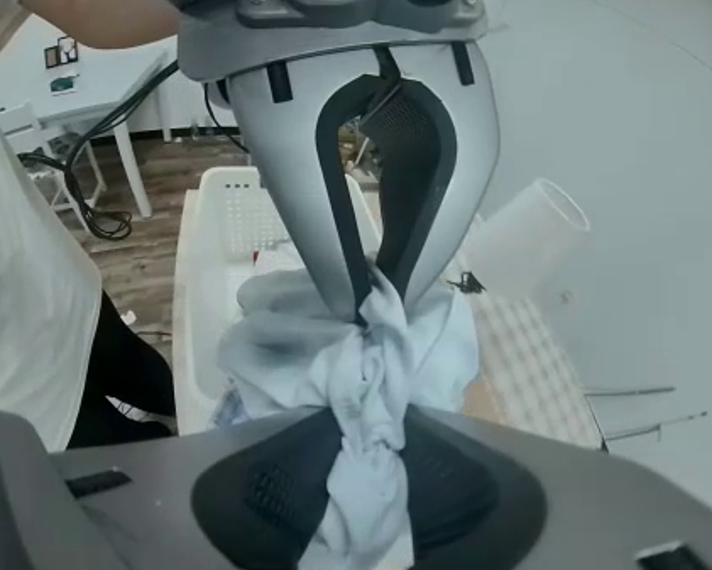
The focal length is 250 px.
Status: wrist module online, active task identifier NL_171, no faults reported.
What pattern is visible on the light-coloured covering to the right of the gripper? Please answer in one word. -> Checked
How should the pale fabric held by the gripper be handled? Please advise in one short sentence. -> Grip the fabric firmly but gently, and lift it slowly so that it does not snag.
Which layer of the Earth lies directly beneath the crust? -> The mantle.
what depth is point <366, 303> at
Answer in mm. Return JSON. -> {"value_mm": 105}
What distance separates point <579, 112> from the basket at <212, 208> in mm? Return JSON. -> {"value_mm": 2071}
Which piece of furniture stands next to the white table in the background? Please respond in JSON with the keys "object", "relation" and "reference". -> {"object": "white chair", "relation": "next to", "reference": "white table"}
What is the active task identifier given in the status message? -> The identifier is NL_171.
